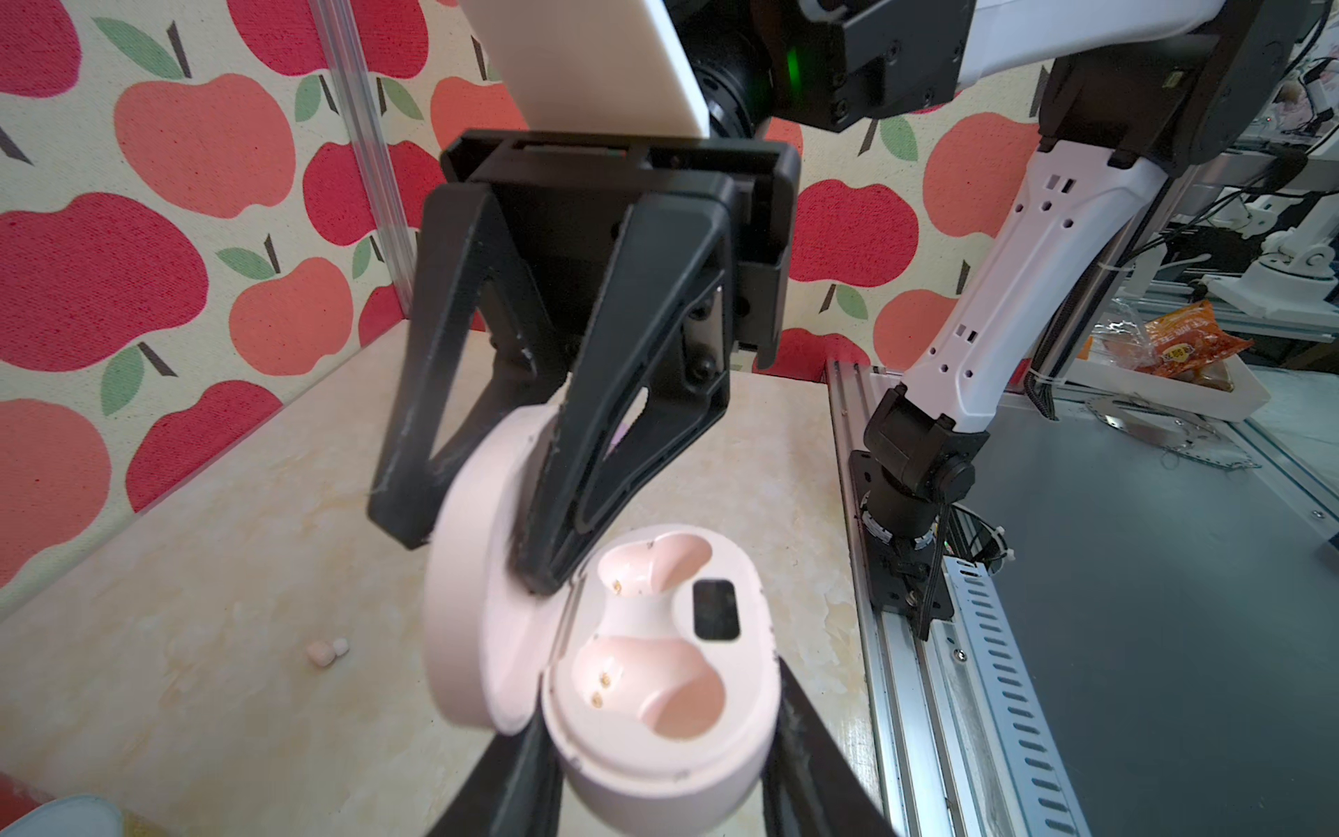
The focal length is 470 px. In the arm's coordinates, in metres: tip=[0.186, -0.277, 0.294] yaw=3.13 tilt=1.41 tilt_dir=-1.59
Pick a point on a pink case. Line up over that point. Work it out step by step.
Pink case: at (652, 653)
Where the gripper would land: (661, 674)
Offset right in the image ≈ -0.002 m
Offset up in the image ≈ -0.006 m (measured parallel to the ground, though from here the point appears above the landing spot)
Image right, in the arm's axes = (cos(yaw), sin(yaw)) = (cos(3.13), sin(3.13)) = (-1.000, 0.012)
Image up, in the arm's axes = (-sin(yaw), cos(yaw)) = (-0.012, -1.000)
Move = offset right × image right + offset up × image up = -0.002 × (-1.000, 0.012) + (-0.006) × (-0.012, -1.000) = (0.002, 0.006) m
New position = tip + move = (0.186, -0.277) + (0.002, 0.006) = (0.188, -0.271) m
Length of the move = √(0.002² + 0.006²) = 0.006 m
Lined up before the move (within 0.02 m)? 0.006 < 0.02, so yes
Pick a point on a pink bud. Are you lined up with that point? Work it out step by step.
Pink bud: at (326, 651)
Where the gripper would land: (661, 674)
Offset right in the image ≈ -0.257 m
Offset up in the image ≈ 0.149 m
Image right, in the arm's axes = (cos(yaw), sin(yaw)) = (cos(3.13), sin(3.13)) = (-1.000, 0.012)
Image up, in the arm's axes = (-sin(yaw), cos(yaw)) = (-0.012, -1.000)
Move = offset right × image right + offset up × image up = -0.257 × (-1.000, 0.012) + 0.149 × (-0.012, -1.000) = (0.255, -0.152) m
New position = tip + move = (0.186, -0.277) + (0.255, -0.152) = (0.441, -0.429) m
Length of the move = √(0.255² + (-0.152)²) = 0.297 m
Lined up (within 0.02 m)? 0.297 ≥ 0.02, so no
